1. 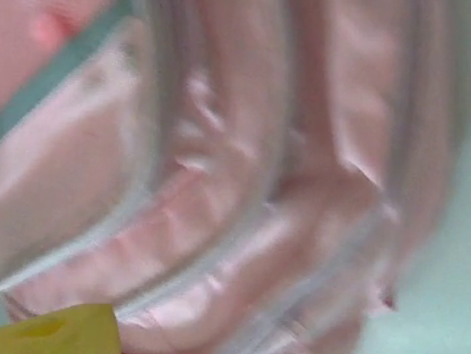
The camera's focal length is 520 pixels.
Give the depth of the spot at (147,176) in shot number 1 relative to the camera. Looks like 7.1 in.
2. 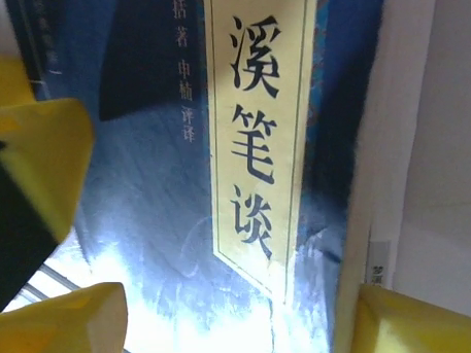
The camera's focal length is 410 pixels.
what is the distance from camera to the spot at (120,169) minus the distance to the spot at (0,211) Roughly 1.4 in.
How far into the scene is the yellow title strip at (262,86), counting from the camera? About 3.3 in from the camera.
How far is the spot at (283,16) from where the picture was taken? 3.0 in.
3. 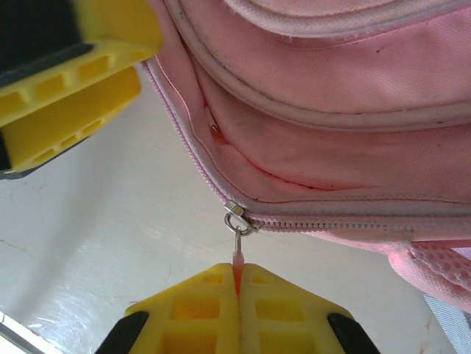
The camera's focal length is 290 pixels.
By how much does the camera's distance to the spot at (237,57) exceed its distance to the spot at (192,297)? Roughly 2.6 in farther from the camera.
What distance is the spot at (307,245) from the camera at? The camera is 6.4 in from the spot at (307,245).
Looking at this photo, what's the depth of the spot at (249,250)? The spot at (249,250) sits about 6.7 in away.
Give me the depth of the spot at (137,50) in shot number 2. Depth: 4.0 in.
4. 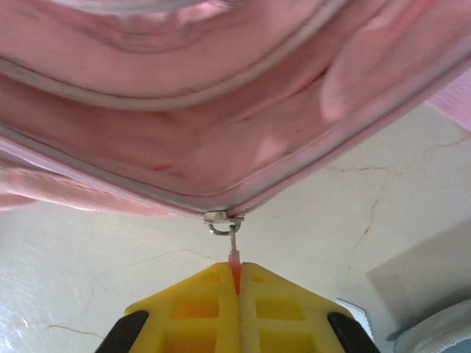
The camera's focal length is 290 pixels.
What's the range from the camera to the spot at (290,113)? Depth: 5.4 in.
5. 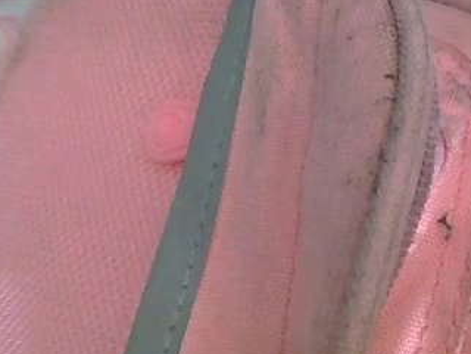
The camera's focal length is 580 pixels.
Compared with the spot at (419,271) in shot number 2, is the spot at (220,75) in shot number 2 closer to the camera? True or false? True
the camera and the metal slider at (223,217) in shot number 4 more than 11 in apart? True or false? False
